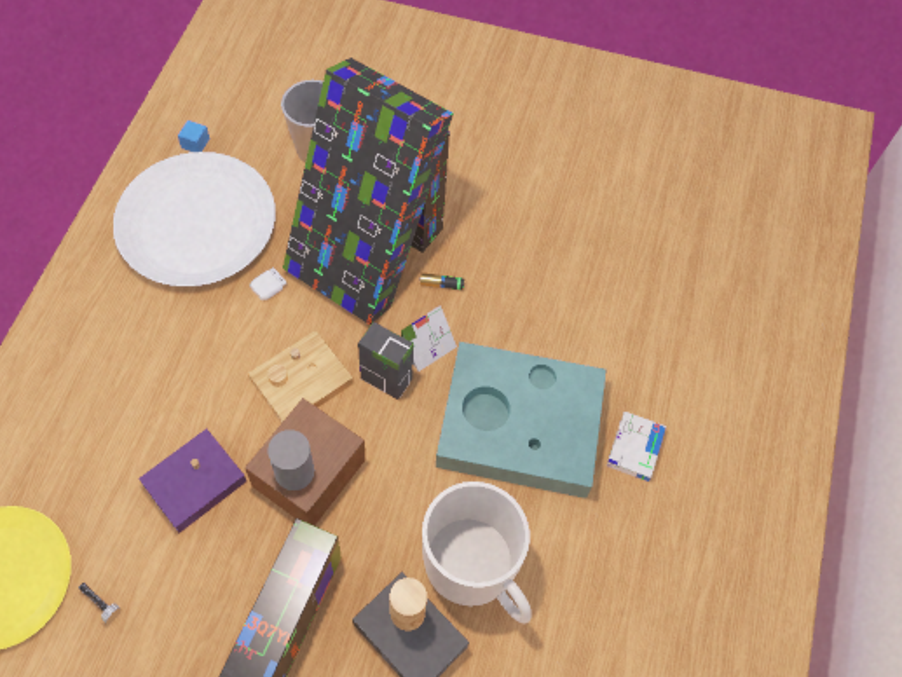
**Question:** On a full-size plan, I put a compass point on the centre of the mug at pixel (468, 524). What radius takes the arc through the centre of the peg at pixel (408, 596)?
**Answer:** Around 3 inches.

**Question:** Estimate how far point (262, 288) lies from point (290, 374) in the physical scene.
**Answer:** Around 5 inches.

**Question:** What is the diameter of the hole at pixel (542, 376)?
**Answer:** Around 1 inch.

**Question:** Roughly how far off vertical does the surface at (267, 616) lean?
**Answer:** Around 90 degrees.

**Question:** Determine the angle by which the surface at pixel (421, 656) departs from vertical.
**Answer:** Around 90 degrees.

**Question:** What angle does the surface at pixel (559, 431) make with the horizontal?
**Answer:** Around 0 degrees.

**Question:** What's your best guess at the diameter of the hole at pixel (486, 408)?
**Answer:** Around 2 inches.

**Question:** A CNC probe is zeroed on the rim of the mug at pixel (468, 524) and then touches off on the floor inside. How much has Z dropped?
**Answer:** Around 4 inches.

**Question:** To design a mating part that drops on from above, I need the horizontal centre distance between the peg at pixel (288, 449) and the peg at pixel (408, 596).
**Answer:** Around 7 inches.

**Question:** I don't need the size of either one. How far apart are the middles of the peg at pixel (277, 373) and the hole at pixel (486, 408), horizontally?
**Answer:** Around 9 inches.

